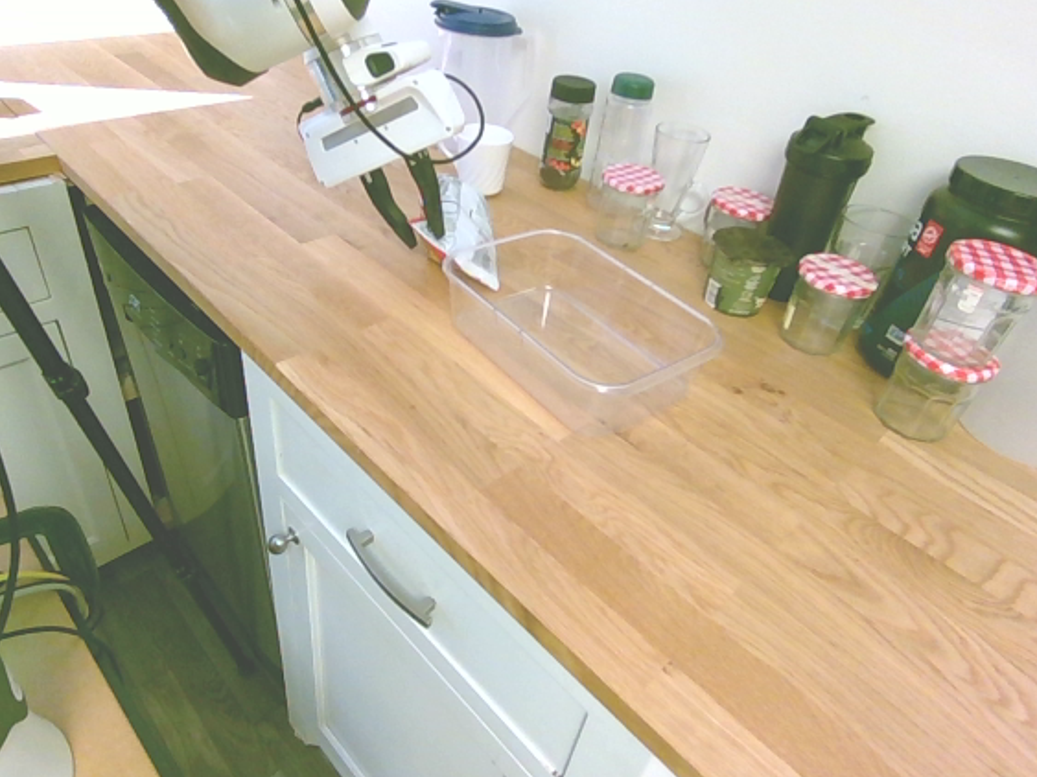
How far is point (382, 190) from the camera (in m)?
0.833
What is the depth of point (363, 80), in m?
0.744
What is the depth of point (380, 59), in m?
0.729
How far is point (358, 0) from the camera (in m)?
0.666
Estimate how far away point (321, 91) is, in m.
0.768
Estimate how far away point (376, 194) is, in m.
0.836
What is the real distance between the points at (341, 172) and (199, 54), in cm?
21.2
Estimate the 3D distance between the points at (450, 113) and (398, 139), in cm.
6.7
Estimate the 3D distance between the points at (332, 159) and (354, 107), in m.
0.079
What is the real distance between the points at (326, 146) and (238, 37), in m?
0.186
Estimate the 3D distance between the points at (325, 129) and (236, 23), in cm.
17.9
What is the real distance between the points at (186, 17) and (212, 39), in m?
0.039
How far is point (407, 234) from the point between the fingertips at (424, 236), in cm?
2.4
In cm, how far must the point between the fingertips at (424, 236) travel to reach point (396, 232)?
3.3
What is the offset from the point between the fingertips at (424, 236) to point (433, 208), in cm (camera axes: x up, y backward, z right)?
2.5, 3.6, 1.3
